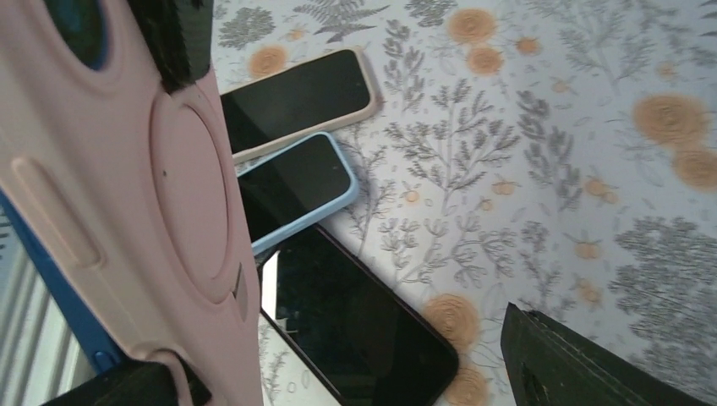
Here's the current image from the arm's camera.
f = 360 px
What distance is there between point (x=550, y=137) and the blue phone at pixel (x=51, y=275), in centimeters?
Around 30.0 cm.

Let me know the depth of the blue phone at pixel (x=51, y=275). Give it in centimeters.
Around 5.6 cm.

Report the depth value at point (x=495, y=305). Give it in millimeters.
Around 243 mm.

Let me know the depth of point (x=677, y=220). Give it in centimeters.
Around 24.0 cm.

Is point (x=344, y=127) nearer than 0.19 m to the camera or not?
No.

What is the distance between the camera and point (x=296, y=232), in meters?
Around 0.270 m.

